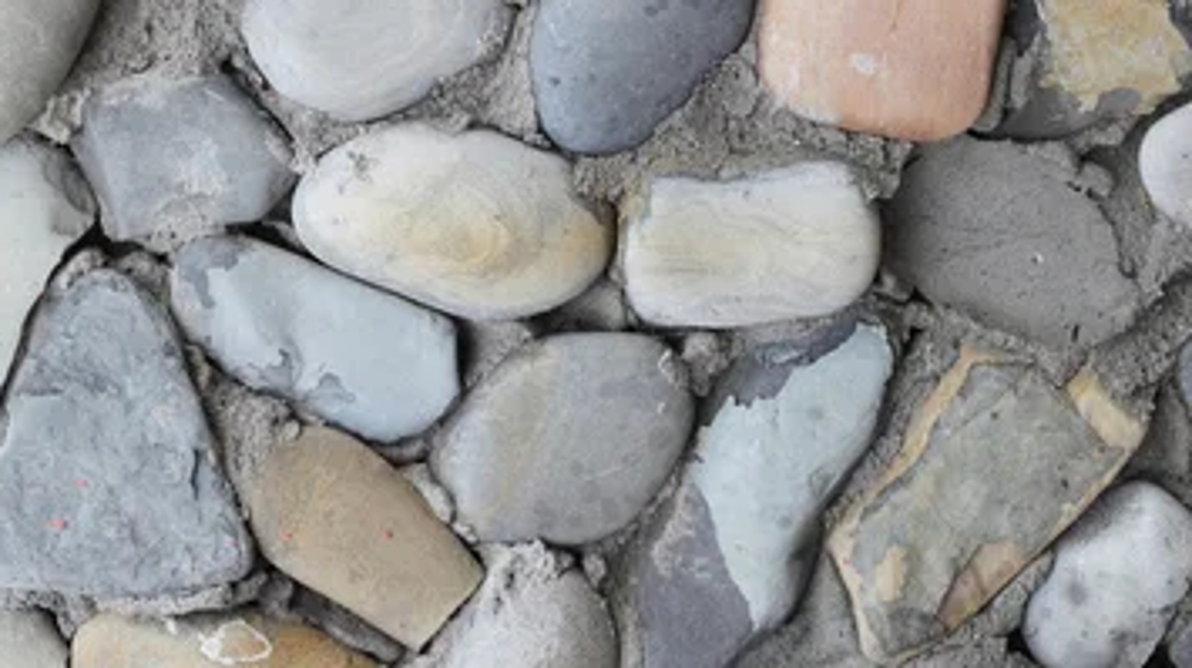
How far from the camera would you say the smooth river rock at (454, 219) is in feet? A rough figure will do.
4 feet
